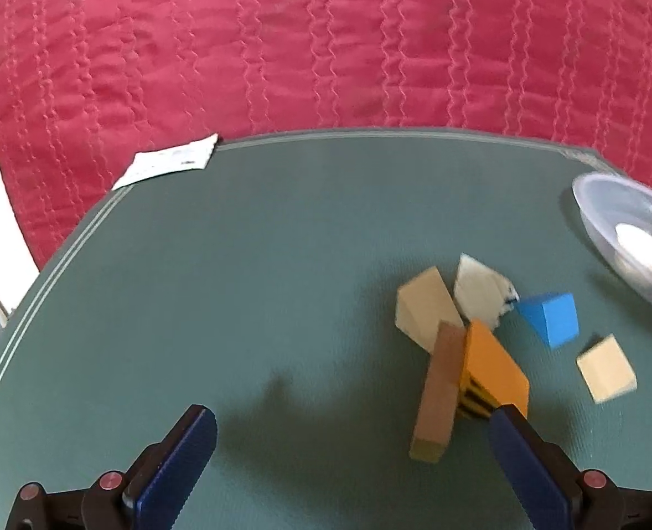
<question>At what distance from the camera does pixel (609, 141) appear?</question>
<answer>About 445 millimetres.</answer>
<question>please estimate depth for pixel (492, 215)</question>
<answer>269 millimetres.</answer>
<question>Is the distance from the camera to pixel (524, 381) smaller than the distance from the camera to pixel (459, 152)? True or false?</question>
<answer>true</answer>
